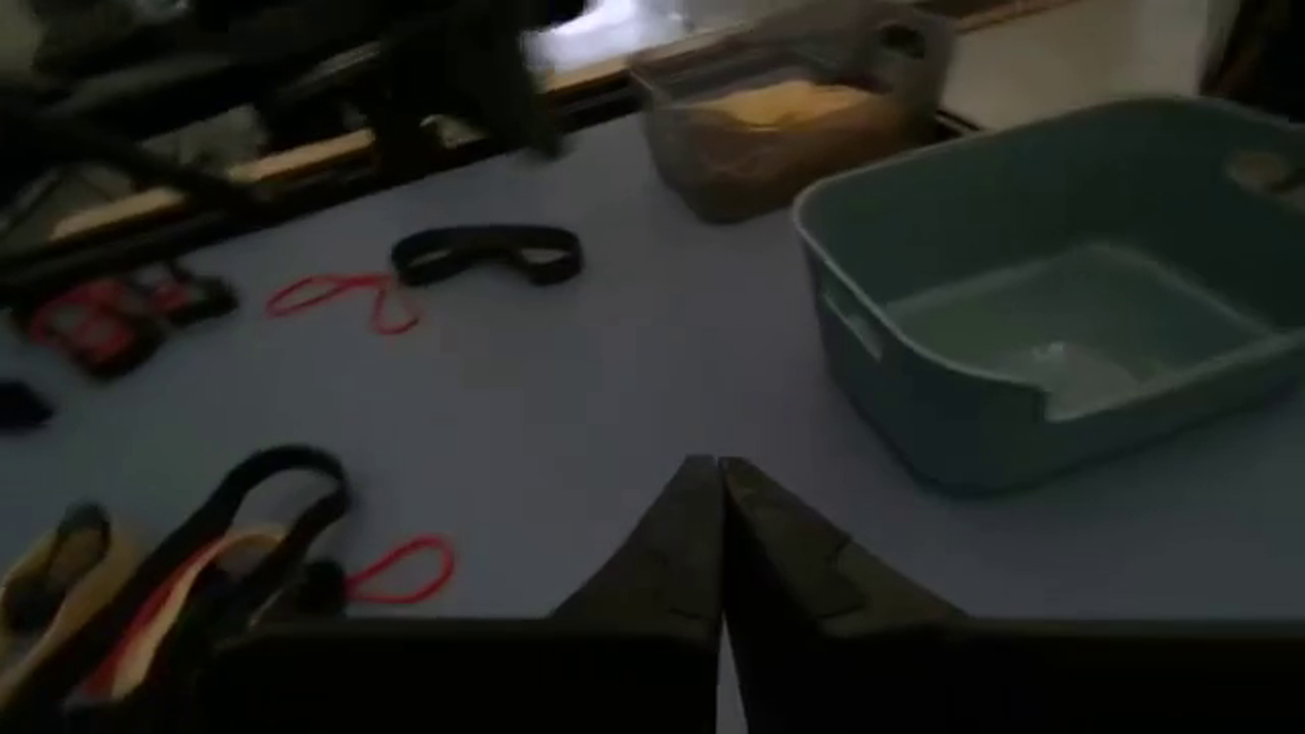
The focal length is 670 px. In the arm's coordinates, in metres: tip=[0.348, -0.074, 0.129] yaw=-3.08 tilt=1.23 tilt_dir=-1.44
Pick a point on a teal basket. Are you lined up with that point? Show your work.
Teal basket: at (1057, 261)
Going straight down, the gripper lands: below the image
Offset right in the image ≈ 0.175 m
Offset up in the image ≈ 0.229 m
Image right, in the arm's axes = (cos(yaw), sin(yaw)) = (cos(-3.08), sin(-3.08)) = (-0.998, -0.062)
Image up, in the arm's axes = (-sin(yaw), cos(yaw)) = (0.062, -0.998)
Move = offset right × image right + offset up × image up = 0.175 × (-0.998, -0.062) + 0.229 × (0.062, -0.998) = (-0.160, -0.239) m
Goal = tip + move = (0.348, -0.074) + (-0.160, -0.239) = (0.188, -0.313) m
Distance to move = √((-0.160)² + (-0.239)²) = 0.288 m
Lined up (within 0.02 m)? 0.288 ≥ 0.02, so no
